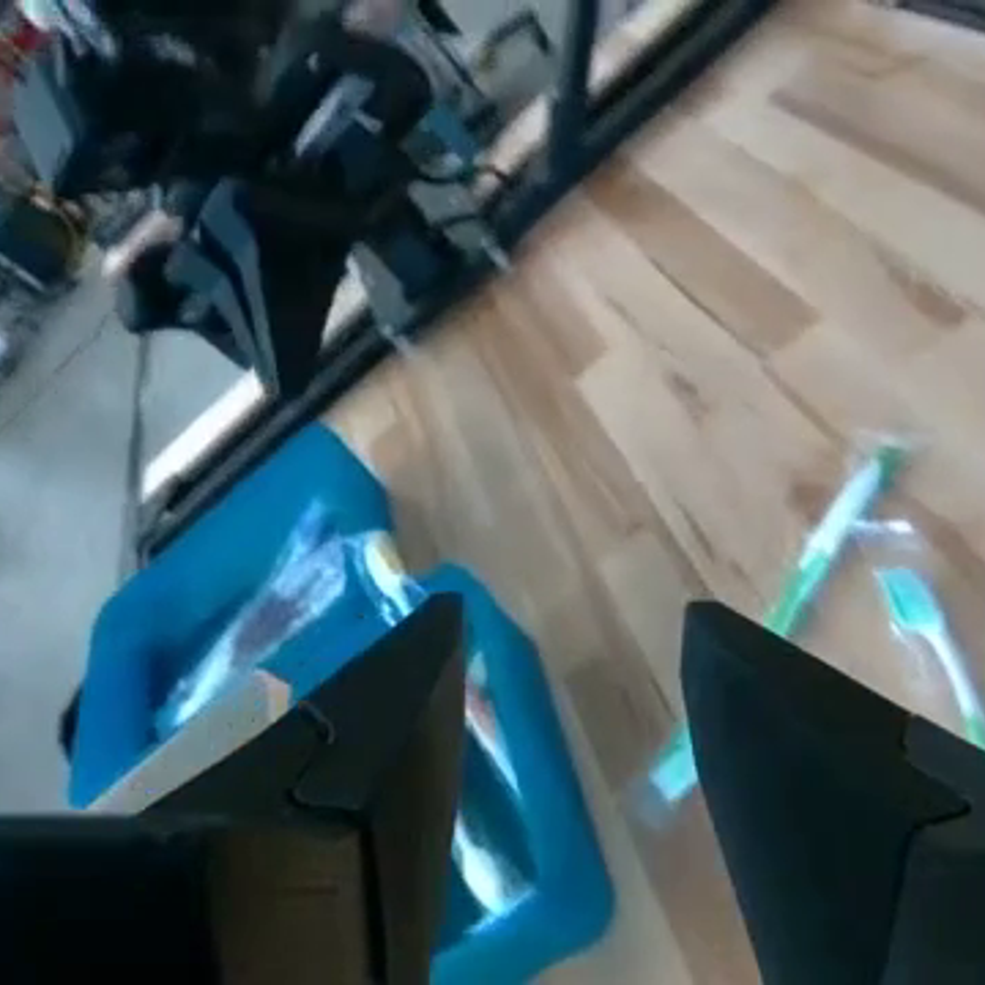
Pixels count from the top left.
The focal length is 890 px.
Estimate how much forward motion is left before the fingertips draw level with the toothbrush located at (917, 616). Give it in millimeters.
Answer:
219 mm
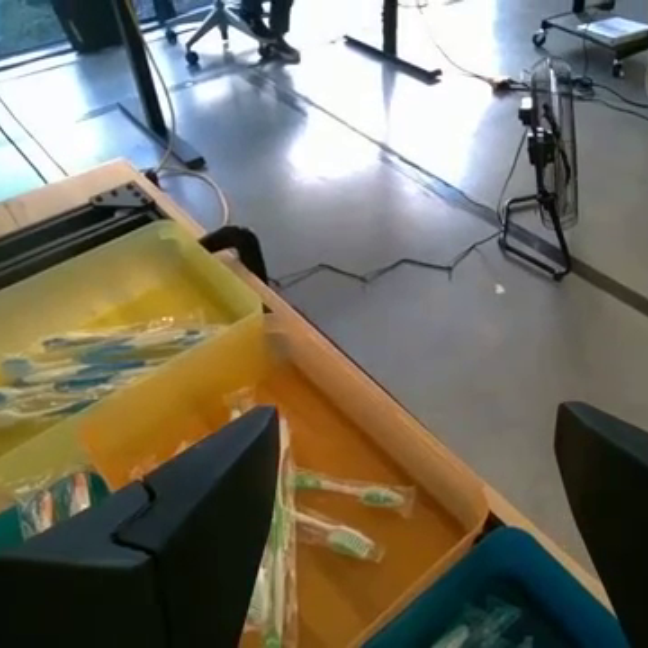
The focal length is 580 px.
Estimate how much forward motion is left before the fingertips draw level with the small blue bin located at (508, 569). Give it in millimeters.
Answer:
198 mm
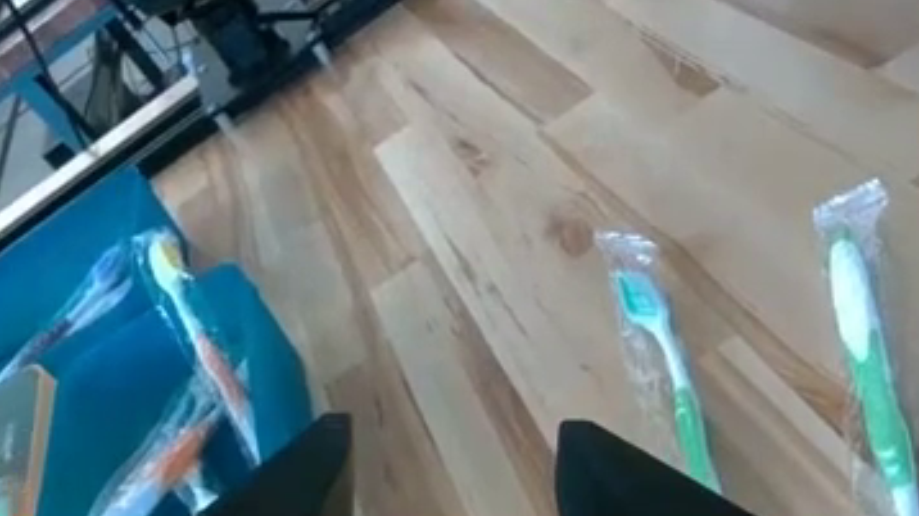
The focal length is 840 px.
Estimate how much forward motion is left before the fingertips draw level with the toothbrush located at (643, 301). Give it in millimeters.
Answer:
247 mm
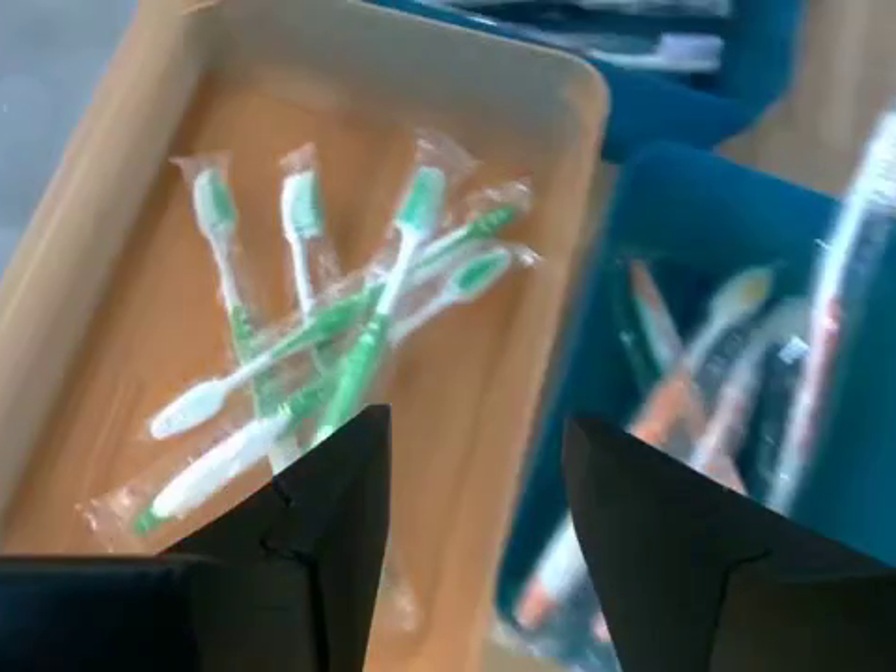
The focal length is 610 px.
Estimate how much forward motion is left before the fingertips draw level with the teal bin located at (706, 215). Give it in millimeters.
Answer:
153 mm
